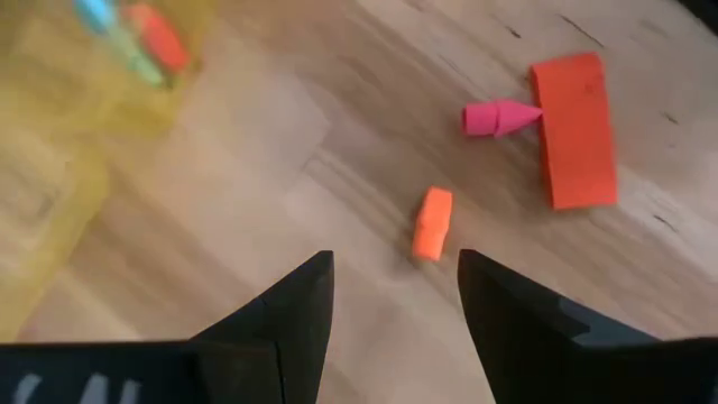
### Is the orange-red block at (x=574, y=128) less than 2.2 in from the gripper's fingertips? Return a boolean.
False

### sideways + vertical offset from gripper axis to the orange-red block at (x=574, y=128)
Right: 2.4 in / up: 1.4 in

